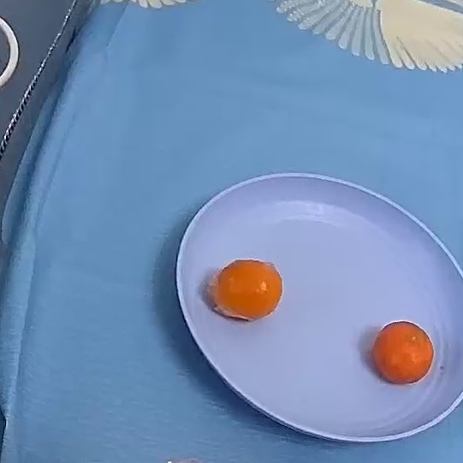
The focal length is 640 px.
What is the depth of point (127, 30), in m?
0.53
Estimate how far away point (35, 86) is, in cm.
42.3
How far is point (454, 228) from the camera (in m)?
0.45
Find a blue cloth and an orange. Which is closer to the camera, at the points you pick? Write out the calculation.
Blue cloth: at (186, 100), depth ≈ 48.8 cm
Orange: at (404, 352), depth ≈ 35.2 cm
Compare the depths: 35.2 < 48.8
Answer: orange
